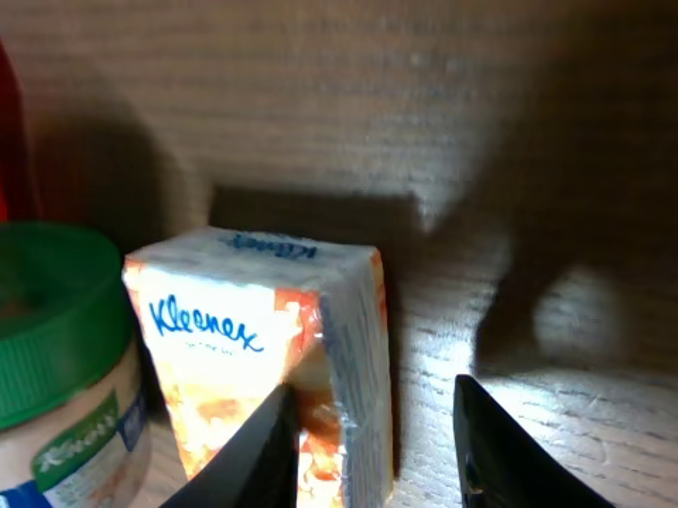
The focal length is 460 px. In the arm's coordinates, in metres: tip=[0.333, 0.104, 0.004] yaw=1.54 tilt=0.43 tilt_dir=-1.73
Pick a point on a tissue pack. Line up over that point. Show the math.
Tissue pack: pixel (263, 332)
Spot straight below the gripper: (372, 406)
Offset right in the picture: about -0.020 m
Offset up in the picture: about 0.019 m
Picture right, in the arm's axes = (cos(yaw), sin(yaw)) = (cos(1.54), sin(1.54)) = (0.031, 1.000)
Picture up, in the arm's axes = (-sin(yaw), cos(yaw)) = (-1.000, 0.031)
Move = offset right * picture right + offset up * picture up = -0.020 * (0.031, 1.000) + 0.019 * (-1.000, 0.031) = (-0.020, -0.019) m
Target = tip + move = (0.333, 0.104) + (-0.020, -0.019) = (0.313, 0.085) m
Distance to move = sqrt((-0.020)^2 + (-0.019)^2) = 0.028 m
Lined up before the move (within 0.02 m)? 0.028 >= 0.02, so no
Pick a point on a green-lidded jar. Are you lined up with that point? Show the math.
Green-lidded jar: pixel (14, 318)
Spot straight below the gripper: (372, 406)
Offset right in the picture: about -0.078 m
Offset up in the picture: about 0.016 m
Picture right, in the arm's axes = (cos(yaw), sin(yaw)) = (cos(1.54), sin(1.54)) = (0.031, 1.000)
Picture up, in the arm's axes = (-sin(yaw), cos(yaw)) = (-1.000, 0.031)
Move = offset right * picture right + offset up * picture up = -0.078 * (0.031, 1.000) + 0.016 * (-1.000, 0.031) = (-0.018, -0.078) m
Target = tip + move = (0.333, 0.104) + (-0.018, -0.078) = (0.315, 0.026) m
Distance to move = sqrt((-0.018)^2 + (-0.078)^2) = 0.080 m
Lined up (within 0.02 m)? 0.080 >= 0.02, so no
